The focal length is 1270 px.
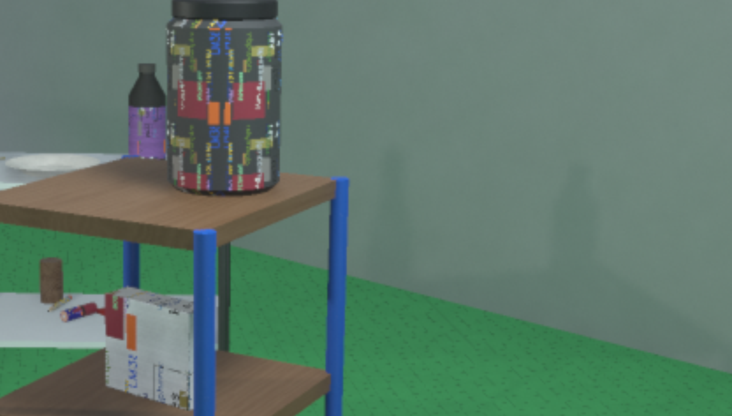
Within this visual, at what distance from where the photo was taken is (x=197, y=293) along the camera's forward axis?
2.793 feet

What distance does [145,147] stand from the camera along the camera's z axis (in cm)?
211.4

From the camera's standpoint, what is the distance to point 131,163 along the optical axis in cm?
109.3

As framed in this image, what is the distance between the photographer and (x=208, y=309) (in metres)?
0.854

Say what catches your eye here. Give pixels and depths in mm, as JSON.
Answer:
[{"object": "jar", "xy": [224, 96], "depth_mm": 941}]

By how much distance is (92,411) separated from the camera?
3.177 ft

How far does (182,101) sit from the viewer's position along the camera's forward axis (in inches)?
37.48

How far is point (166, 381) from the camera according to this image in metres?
0.986

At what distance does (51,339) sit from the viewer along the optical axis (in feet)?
6.690
